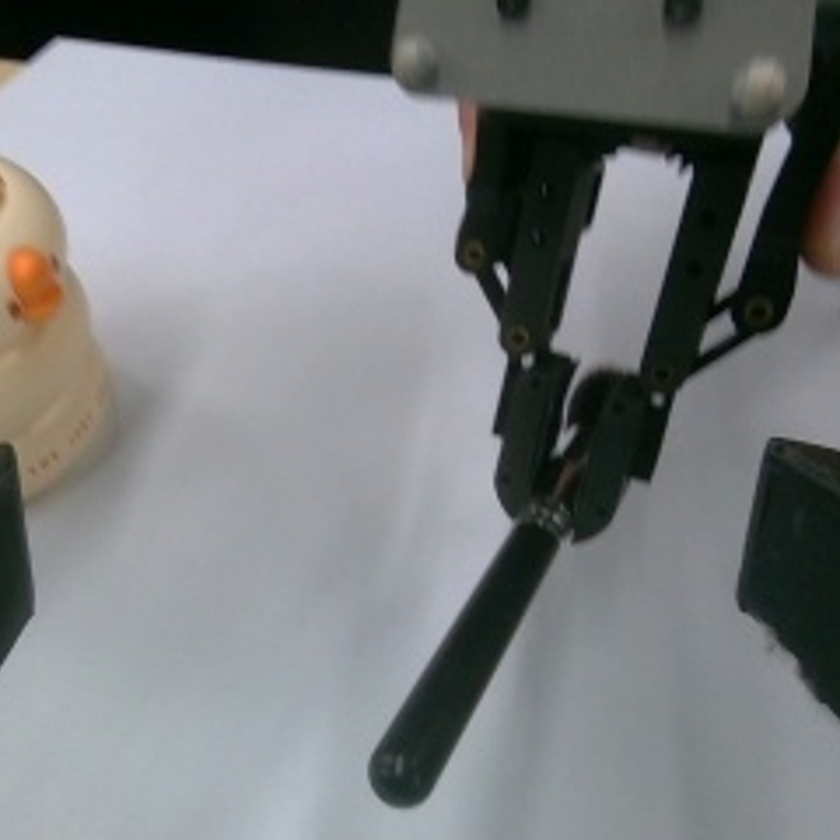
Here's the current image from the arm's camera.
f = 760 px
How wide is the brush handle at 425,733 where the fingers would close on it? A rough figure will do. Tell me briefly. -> A gripper closing on the brush handle at 425,733 needs an opening of about 1 cm.
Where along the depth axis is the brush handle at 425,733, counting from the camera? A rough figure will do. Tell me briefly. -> The range from the camera to the brush handle at 425,733 is 13 cm.
